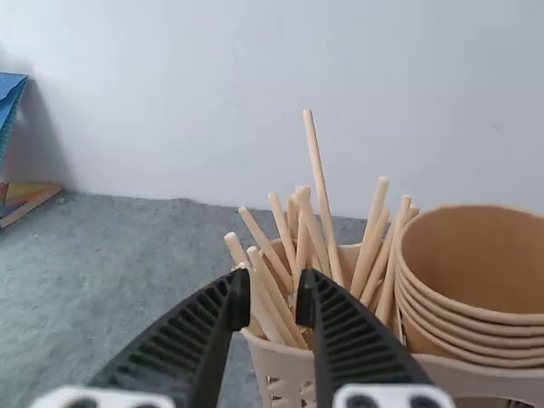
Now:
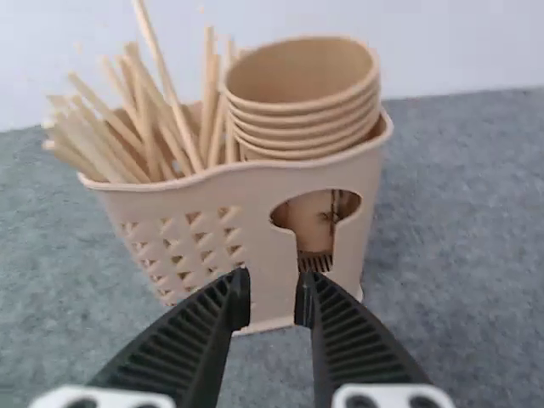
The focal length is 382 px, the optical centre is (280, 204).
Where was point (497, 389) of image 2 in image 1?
out of view
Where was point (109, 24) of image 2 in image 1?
[264, 134]
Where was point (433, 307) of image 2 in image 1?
out of view
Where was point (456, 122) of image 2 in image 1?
out of view
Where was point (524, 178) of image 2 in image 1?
out of view
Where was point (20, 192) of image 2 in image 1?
[155, 270]
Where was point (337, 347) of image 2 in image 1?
on the gripper
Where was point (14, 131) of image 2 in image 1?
[161, 207]
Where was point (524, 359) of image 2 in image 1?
out of view
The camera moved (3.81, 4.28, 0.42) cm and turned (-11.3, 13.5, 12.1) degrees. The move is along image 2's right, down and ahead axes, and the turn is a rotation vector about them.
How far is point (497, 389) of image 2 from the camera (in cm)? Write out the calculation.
In image 1: out of view, so can't triangulate
Depth by eye ≈ 23.2 cm
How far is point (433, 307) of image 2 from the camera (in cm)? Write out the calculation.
In image 1: out of view, so can't triangulate
Depth by eye ≈ 27.1 cm
